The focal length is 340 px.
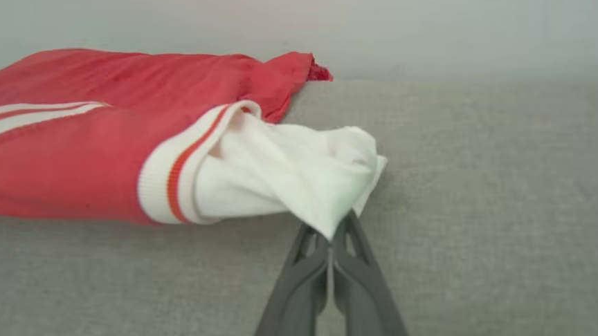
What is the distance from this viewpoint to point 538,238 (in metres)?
0.14

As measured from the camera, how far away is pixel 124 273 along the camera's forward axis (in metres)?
0.17

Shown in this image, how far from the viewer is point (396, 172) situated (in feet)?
0.60

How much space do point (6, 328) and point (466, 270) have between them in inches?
8.36

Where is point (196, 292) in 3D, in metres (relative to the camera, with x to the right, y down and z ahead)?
(-0.047, 0.057, 0.153)

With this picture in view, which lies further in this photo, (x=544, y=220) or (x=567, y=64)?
(x=567, y=64)

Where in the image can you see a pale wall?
[509, 12]

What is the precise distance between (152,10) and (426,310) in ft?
1.39

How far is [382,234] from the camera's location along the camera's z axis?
0.16 meters

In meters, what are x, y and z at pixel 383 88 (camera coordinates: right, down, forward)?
(0.060, -0.058, 0.243)

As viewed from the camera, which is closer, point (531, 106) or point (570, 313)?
point (570, 313)

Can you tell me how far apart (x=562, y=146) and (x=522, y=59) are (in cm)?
23.8

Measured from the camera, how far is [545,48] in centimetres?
35.1

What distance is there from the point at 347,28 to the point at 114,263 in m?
0.32

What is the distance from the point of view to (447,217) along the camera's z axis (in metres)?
0.16

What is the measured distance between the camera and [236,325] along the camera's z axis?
0.457ft

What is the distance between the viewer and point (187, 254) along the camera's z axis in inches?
6.57

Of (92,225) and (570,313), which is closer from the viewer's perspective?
(570,313)
